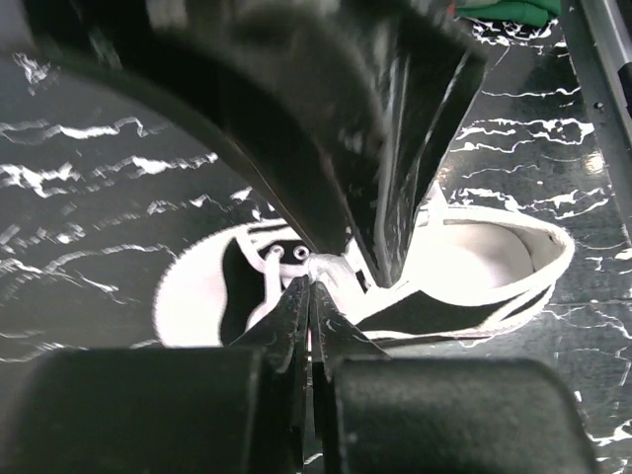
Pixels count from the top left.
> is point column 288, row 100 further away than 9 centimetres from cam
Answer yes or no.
no
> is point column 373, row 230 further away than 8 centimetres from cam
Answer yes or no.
yes
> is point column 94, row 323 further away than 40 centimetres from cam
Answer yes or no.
no
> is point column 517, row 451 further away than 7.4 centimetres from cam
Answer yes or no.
no
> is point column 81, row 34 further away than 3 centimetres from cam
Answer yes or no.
yes
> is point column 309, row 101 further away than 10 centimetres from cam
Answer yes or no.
no
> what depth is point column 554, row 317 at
About 26.2 centimetres.
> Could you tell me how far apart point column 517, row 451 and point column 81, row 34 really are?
8.5 centimetres
